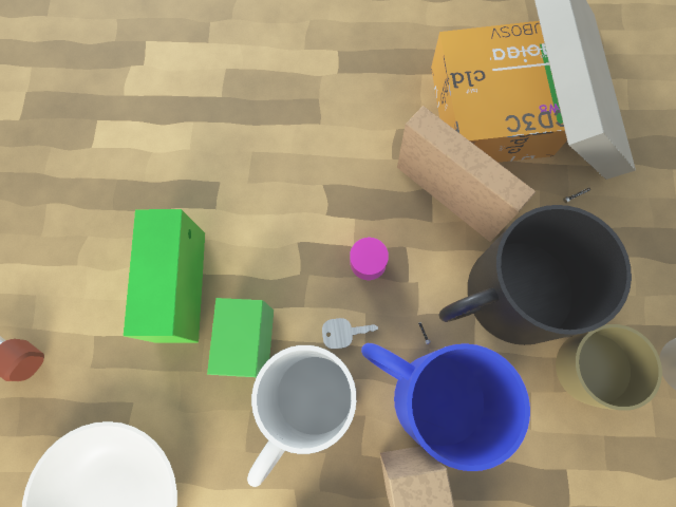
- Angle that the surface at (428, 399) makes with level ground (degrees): 0°
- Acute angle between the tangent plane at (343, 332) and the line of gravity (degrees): 90°
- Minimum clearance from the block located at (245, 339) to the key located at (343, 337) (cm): 4.2 centimetres
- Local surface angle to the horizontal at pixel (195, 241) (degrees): 89°
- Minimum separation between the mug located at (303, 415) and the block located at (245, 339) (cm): 0.8 centimetres
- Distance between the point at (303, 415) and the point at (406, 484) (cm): 13.4 centimetres
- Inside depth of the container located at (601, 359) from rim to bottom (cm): 3.7 centimetres
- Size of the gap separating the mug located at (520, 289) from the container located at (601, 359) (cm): 0.6 centimetres
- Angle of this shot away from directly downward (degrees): 14°
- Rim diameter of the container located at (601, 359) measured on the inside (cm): 5.6 centimetres
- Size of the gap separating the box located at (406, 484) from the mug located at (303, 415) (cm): 3.4 centimetres
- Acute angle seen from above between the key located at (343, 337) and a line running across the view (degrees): 7°
